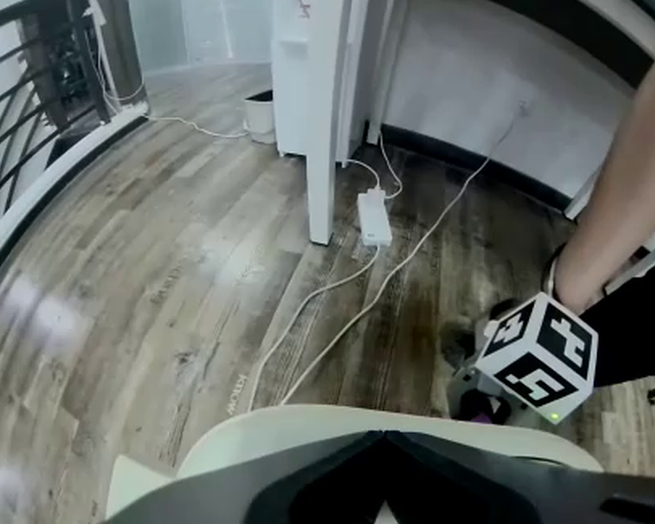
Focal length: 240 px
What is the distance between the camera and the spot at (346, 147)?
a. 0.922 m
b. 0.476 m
a
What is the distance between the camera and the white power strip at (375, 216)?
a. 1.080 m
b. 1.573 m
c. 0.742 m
c
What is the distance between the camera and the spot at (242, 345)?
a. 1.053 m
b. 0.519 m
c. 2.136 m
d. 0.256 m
b
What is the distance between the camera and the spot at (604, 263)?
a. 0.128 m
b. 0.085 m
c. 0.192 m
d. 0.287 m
a
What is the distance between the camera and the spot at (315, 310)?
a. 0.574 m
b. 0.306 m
a
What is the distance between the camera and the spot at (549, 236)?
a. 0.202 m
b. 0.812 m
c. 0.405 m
b
